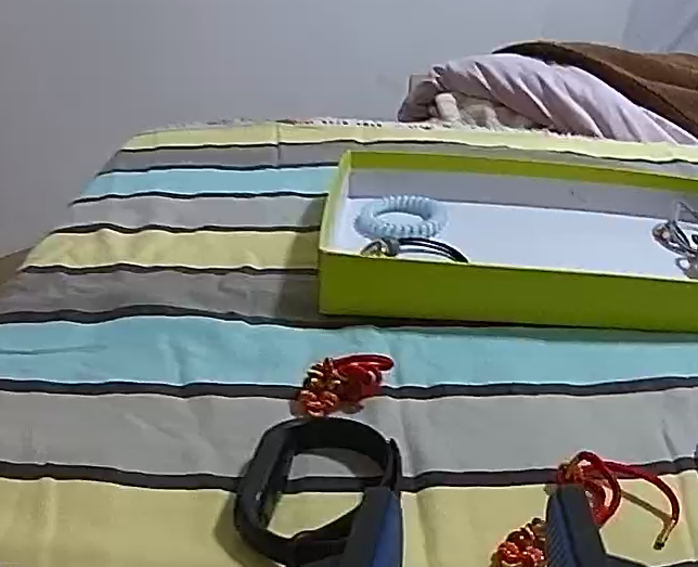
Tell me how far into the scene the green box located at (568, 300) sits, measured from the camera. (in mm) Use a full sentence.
Along the camera's viewing axis, the green box located at (568, 300) is 309 mm out.
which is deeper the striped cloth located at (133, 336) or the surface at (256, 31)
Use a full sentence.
Measured from the camera, the farther of the striped cloth located at (133, 336) and the surface at (256, 31) is the surface at (256, 31).
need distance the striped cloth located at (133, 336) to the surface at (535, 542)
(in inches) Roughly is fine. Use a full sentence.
A string stretched from the striped cloth located at (133, 336) to the surface at (535, 542) would measure 8 in.
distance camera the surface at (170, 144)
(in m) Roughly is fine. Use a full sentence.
From the viewpoint of this photo, the surface at (170, 144) is 0.54 m away.
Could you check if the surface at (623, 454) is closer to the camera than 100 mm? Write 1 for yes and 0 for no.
0
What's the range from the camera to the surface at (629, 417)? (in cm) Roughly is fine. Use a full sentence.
The estimated depth of the surface at (629, 417) from the camera is 26 cm.
